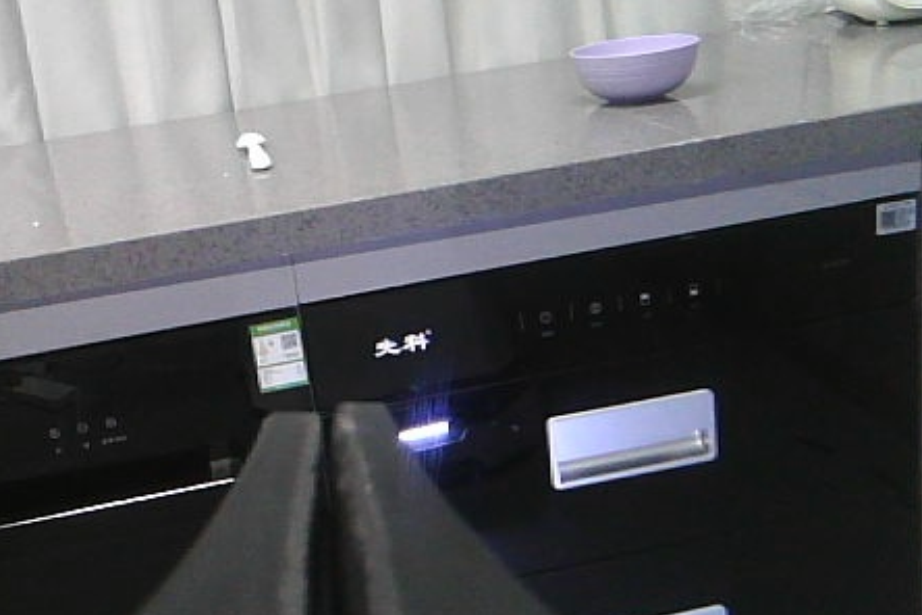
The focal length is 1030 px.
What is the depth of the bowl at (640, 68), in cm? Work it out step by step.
Actual size ≈ 11.2 cm
Edge pixels: (580, 76), (693, 62)
Apparent size = √((693 - 580)² + (76 - 62)²) = 114 px
Depth = focal length × actual size / apparent size = 1030 × 11.2 / 114 = 101.2 cm
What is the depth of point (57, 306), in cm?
86.9
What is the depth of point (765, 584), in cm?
103.2
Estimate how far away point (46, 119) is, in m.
1.448
